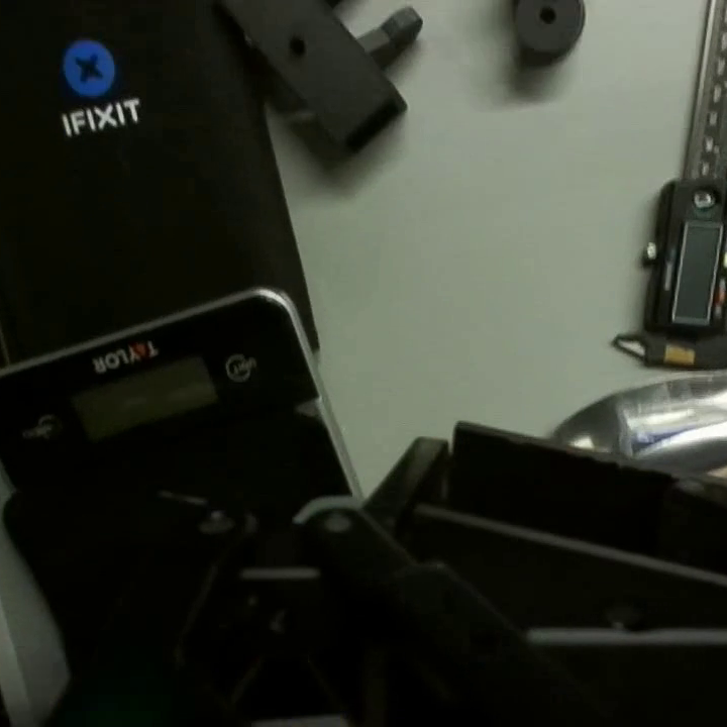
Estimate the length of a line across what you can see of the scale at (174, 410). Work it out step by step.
Actual size ≈ 14.6 cm
Edge pixels: (13, 486), (322, 387)
Apparent size = √((322 − 13)² + (486 − 387)²) = 324 px
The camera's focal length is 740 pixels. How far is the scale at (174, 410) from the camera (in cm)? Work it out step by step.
Distance from the camera = focal length × actual size ÷ apparent size = 740 × 14.6 ÷ 324 = 33.3 cm
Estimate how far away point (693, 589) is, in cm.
11.2
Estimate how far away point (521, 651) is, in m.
0.084
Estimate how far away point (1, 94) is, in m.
0.303
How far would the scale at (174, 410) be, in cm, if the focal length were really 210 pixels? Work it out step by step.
Distance from the camera = focal length × actual size ÷ apparent size = 210 × 14.6 ÷ 324 = 9.5 cm
